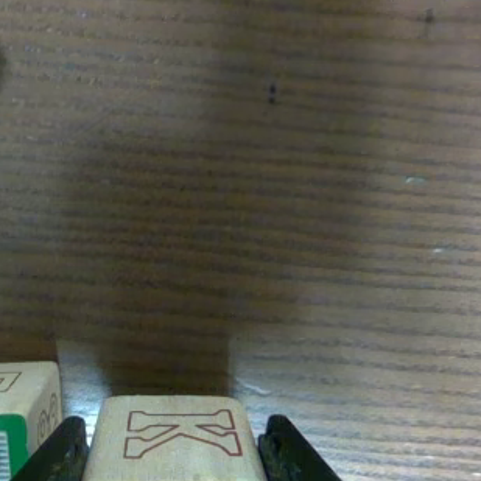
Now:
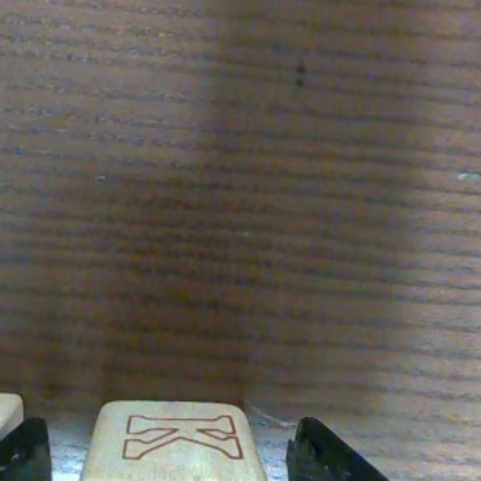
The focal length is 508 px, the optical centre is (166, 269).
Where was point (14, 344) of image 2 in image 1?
[30, 324]
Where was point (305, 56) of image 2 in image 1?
[276, 79]
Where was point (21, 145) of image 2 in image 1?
[37, 153]
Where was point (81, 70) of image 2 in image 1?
[89, 91]
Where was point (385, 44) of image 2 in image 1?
[343, 69]
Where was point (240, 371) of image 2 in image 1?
[224, 346]
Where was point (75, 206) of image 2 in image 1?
[83, 205]
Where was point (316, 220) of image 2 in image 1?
[287, 217]
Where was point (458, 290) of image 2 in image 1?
[408, 276]
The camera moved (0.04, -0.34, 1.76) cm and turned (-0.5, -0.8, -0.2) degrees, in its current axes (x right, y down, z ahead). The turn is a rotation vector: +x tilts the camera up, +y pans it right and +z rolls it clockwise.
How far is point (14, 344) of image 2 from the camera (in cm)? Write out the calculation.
Match in image 1: (30, 324)
Lens distortion: small
Corrected for the turn = (30, 324) rotated by (0.5, 0.8, 0.2) degrees = (38, 319)
Shift in y = 319 - 344 = -25 px
Pixels from centre = 319 - 269 = 50 px
Depth = (focal length × move down - pixels from centre × move ahead) / shift = (508 × (-0.34) - 50 × 1.76) / (-25) = (-172.72 - 88) / (-25) = -260.72 / (-25) = 10.4 cm
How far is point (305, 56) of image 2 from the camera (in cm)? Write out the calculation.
Match in image 1: (276, 79)
Lens distortion: small
Corrected for the turn = (276, 79) rotated by (0.5, 0.8, 0.2) degrees = (285, 74)
Shift in x = 285 - 305 = -20 px
Pixels from centre = 285 - 166 = 119 px
Depth = (focal length × move right - pixels from centre × move ahead) / shift = (508 × 0.04 - 119 × 1.76) / (-20) = (20.32 - 209.44) / (-20) = -189.12 / (-20) = 9.5 cm
